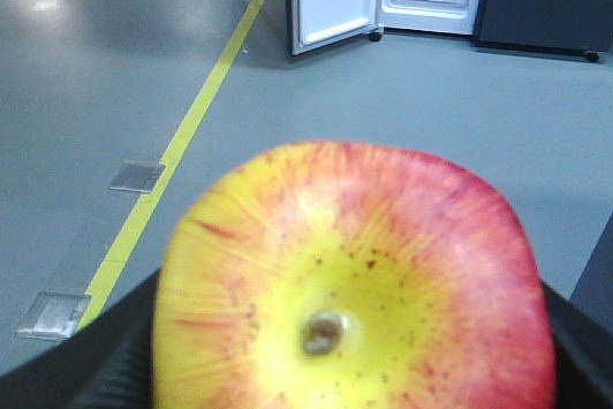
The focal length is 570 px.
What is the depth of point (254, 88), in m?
1.955
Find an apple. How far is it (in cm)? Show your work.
Position in the image: (352, 295)
Opposite edges: (157, 297), (543, 297)
Span in pixels = 543 − 157 = 386 px
Physical span ≈ 5.9 cm
Depth = focal length × physical span ÷ span in pixels = 570 × 5.9 ÷ 386 = 8.7 cm
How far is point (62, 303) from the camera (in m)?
1.289
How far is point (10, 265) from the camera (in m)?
1.364
